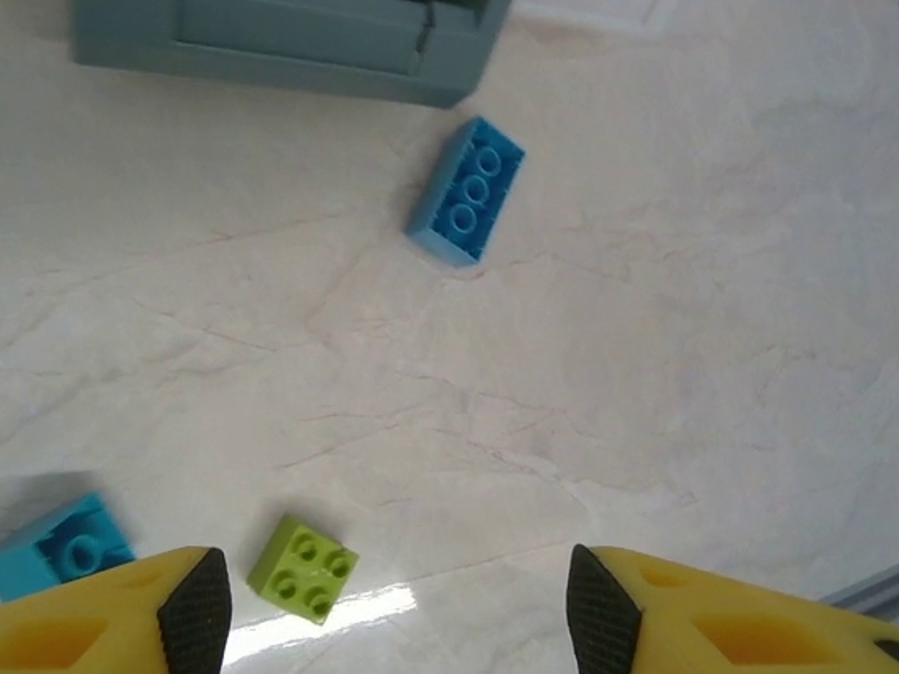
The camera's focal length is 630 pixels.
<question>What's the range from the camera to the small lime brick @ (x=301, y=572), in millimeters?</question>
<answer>Around 249 millimeters.</answer>
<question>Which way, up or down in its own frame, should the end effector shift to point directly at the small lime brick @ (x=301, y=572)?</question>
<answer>You'd move down.</answer>
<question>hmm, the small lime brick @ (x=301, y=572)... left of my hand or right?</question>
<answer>Left, I think.</answer>
